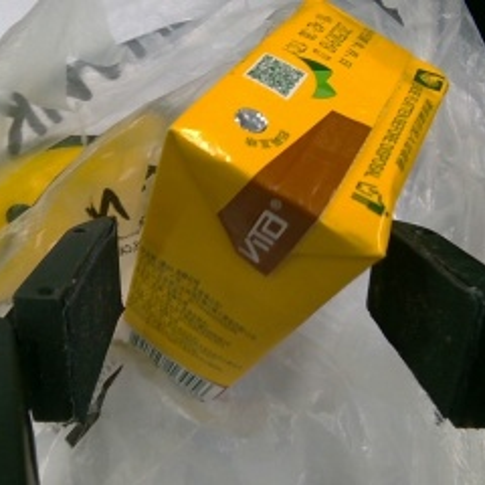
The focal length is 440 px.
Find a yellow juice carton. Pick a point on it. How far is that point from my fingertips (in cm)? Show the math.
Where the fingertips would meet: pixel (241, 250), depth ≈ 11.2 cm
Yellow juice carton: pixel (279, 192), depth ≈ 7.0 cm
Ahead = object depth − fingertip depth = 7.0 − 11.2 = -4.2 cm
Right of the fingertips ≈ 0.3 cm
Down from the fingertips ≈ -1.0 cm
Distance = √(ahead² + right² + down²) = √((-4.2)² + 0.3² + (-1.0)²) = 4.3 cm
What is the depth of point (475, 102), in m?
0.28
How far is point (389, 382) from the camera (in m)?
0.17
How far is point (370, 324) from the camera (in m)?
0.18
